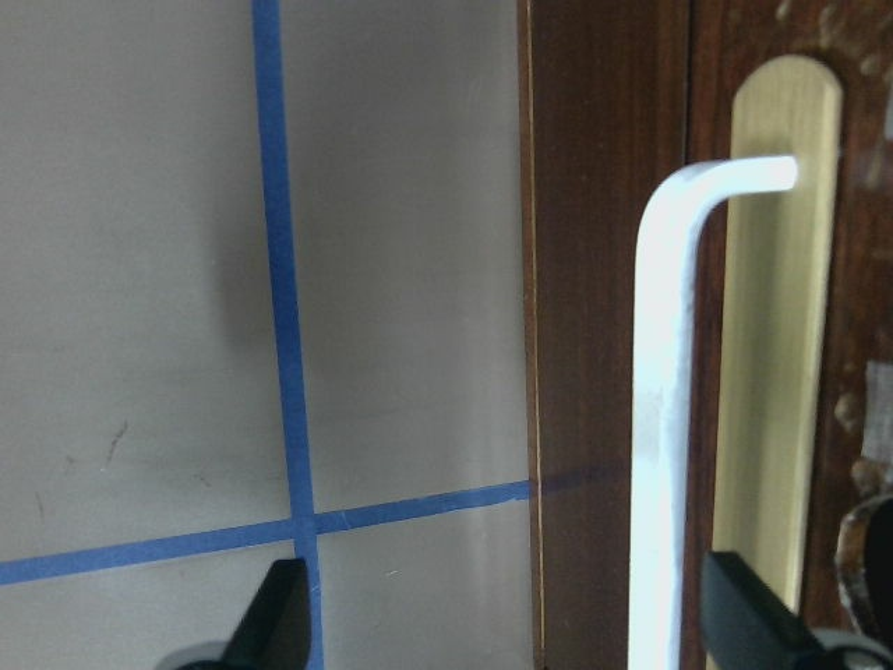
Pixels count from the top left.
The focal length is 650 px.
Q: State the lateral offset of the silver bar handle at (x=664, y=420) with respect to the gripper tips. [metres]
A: Right 0.036 m.
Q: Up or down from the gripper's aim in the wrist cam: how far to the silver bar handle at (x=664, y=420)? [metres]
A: Up 0.040 m.
